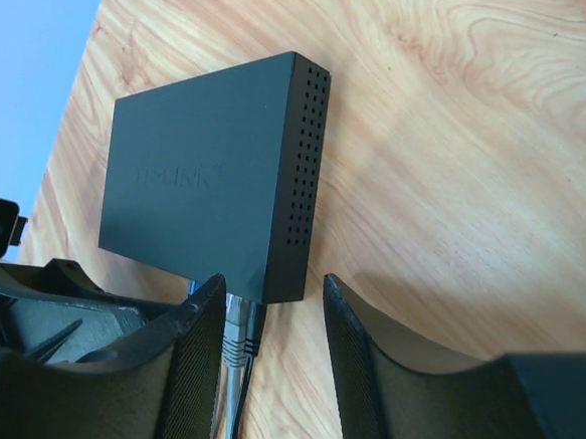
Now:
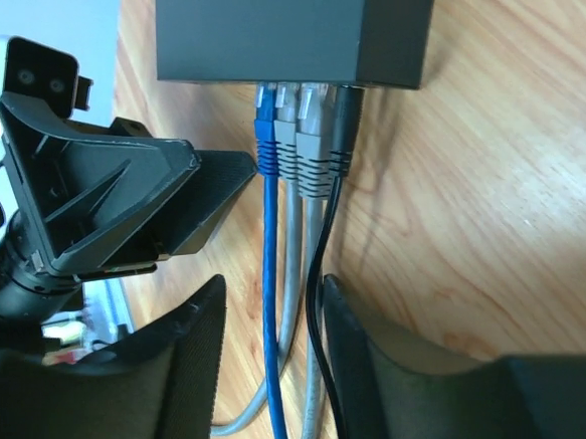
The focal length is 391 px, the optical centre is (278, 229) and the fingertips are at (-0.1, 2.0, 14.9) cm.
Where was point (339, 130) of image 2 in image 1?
[251, 326]
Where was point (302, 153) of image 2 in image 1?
[226, 334]
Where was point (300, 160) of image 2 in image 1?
[223, 338]
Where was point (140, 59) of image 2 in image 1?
[69, 205]
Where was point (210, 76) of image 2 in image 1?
[150, 262]
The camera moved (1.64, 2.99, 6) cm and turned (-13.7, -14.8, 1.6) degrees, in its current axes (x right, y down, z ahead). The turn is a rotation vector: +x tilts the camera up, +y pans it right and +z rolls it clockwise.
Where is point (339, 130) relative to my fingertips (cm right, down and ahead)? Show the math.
In image 1: (251, 326)
Lens distortion: small
Corrected for the turn = (251, 326) rotated by (13.7, 14.8, -1.6) degrees = (354, 230)
Shift in y = 230 − 130 = 100 px
Pixels from centre = 230 − 229 = 1 px
Depth = (focal length × move down − pixels from centre × move ahead) ÷ shift = (391 × 2.99 − 1 × 6) ÷ 100 = (1169.09 − 6) ÷ 100 = 1163.09 ÷ 100 = 11.6 cm
Right of the camera = (x − centre x) × depth ÷ focal length = (339 − 278) × 11.6 ÷ 391 = 1.8 cm
Down from the camera = (y − centre y) × depth ÷ focal length = (130 − 229) × 11.6 ÷ 391 = -2.9 cm
From the fingertips = (right, down, depth) − fingertips = (1.8, -2.9, 11.6) − (-0.1, 2.0, 14.9) = (1.9, -4.9, -3.3) cm
Between the fingers? no
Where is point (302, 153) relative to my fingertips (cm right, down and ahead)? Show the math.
In image 1: (226, 334)
Lens distortion: small
Corrected for the turn = (226, 334) rotated by (13.7, 14.8, -1.6) degrees = (330, 238)
Shift in y = 238 − 153 = 85 px
Pixels from centre = 238 − 229 = 9 px
Depth = (focal length × move down − pixels from centre × move ahead) ÷ shift = (391 × 2.99 − 9 × 6) ÷ 85 = (1169.09 − 54) ÷ 85 = 1115.09 ÷ 85 = 13.1 cm
Right of the camera = (x − centre x) × depth ÷ focal length = (302 − 278) × 13.1 ÷ 391 = 0.8 cm
Down from the camera = (y − centre y) × depth ÷ focal length = (153 − 229) × 13.1 ÷ 391 = -2.5 cm
From the fingertips = (right, down, depth) − fingertips = (0.8, -2.5, 13.1) − (-0.1, 2.0, 14.9) = (0.9, -4.5, -1.8) cm
Between the fingers? no
